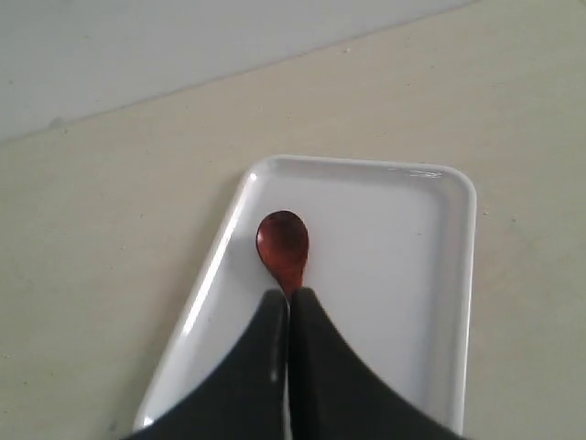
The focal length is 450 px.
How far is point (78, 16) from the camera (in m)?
0.44
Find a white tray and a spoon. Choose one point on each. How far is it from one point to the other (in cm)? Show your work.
White tray: at (391, 226), depth: about 35.7 cm
Spoon: at (281, 234), depth: about 35.0 cm
Offset in the image plane: about 8.7 cm
Depth offset = 35.7 - 35.0 = 0.7 cm
Distance = sqrt(offset in the image plane^2 + depth offset^2) = sqrt(8.7^2 + 0.7^2) = 8.7 cm
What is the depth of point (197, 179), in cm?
43.6
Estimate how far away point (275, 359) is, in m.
0.08
